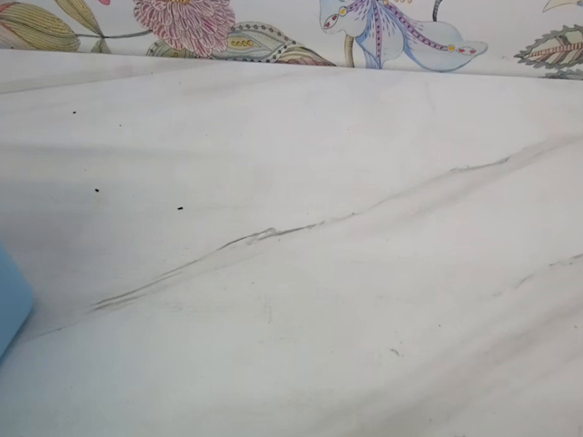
What's the depth of point (95, 99) in this frame?
Roughly 38.8 centimeters.
Point (397, 373) and point (116, 137): which of them is farther from the lens?
Point (116, 137) is further.
How long would a straight line from point (241, 85) to point (256, 363) be?
My estimate is 25.9 centimeters.
How much distance separates the camera from point (283, 230)?
Roughly 25.8 centimeters.
Let me know the depth of point (241, 85).
It's roughly 39.4 centimeters from the lens.
